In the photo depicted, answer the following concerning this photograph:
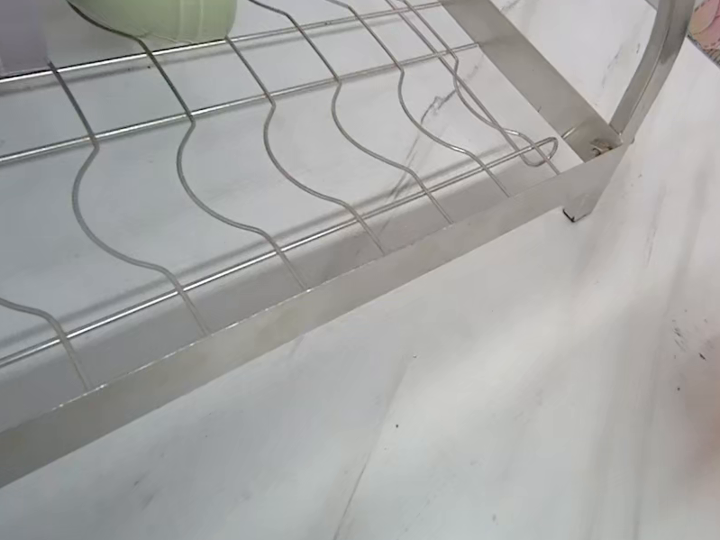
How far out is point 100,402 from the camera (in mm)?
214

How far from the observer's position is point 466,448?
0.913ft

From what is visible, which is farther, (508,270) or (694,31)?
(694,31)

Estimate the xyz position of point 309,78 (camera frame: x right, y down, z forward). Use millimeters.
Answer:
(-26, -109, 390)

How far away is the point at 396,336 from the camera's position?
1.004ft

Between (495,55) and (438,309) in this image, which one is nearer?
(438,309)

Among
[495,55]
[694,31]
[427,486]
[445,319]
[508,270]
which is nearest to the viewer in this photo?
[427,486]

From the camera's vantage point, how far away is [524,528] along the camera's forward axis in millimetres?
261

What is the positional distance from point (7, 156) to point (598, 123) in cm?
28.4

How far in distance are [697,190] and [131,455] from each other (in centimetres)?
36.7

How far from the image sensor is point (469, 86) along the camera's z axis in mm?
412

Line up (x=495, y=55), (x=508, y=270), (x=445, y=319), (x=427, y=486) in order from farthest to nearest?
(x=495, y=55)
(x=508, y=270)
(x=445, y=319)
(x=427, y=486)

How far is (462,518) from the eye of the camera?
0.262 meters

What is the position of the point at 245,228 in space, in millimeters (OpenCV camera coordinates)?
(-51, -20, 327)

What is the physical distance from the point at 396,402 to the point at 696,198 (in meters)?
0.262

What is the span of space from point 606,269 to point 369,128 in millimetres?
164

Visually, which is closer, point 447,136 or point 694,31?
point 447,136

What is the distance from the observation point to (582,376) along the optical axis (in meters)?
0.303

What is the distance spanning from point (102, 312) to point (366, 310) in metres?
0.109

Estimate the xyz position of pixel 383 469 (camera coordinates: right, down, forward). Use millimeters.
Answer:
(13, 79, 271)

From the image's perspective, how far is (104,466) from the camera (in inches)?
10.45

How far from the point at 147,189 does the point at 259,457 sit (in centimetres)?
13.8

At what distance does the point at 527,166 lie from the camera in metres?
0.380
